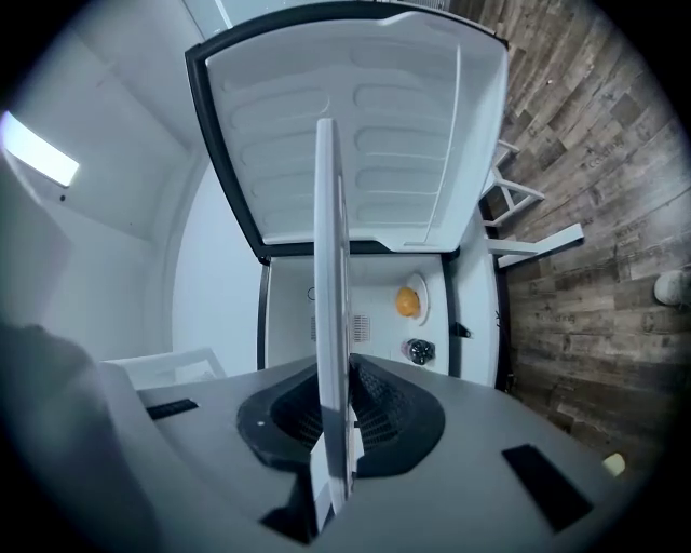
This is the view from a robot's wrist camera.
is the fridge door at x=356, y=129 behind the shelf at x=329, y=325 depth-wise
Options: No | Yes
Yes
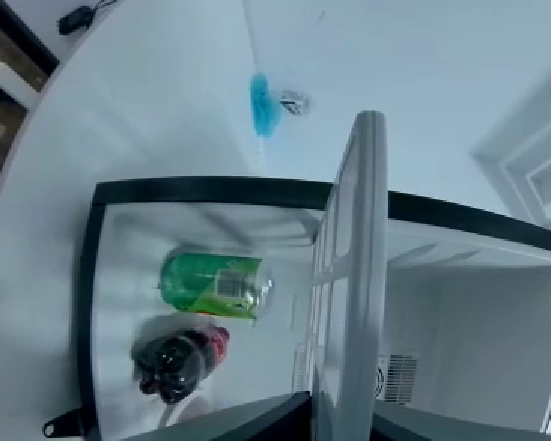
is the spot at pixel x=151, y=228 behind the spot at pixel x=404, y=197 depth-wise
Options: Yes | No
Yes
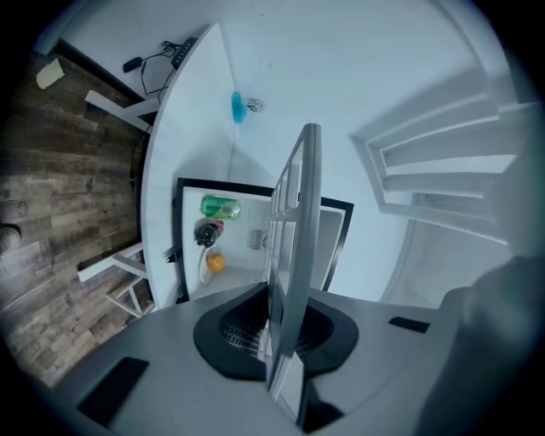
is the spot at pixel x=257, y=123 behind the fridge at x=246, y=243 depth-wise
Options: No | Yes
Yes
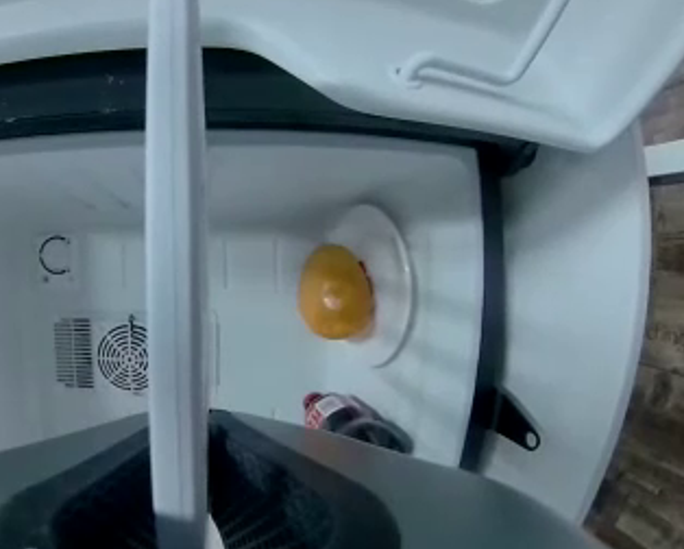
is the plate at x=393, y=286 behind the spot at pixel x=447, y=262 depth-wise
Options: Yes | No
Yes
